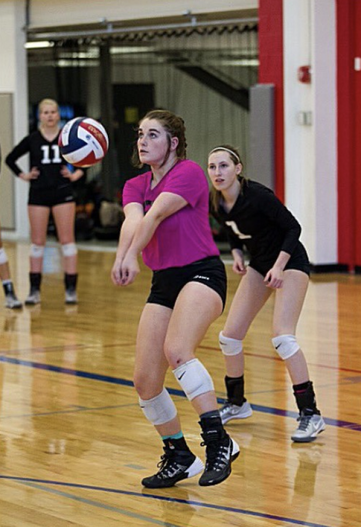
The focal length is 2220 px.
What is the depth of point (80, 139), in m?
12.086
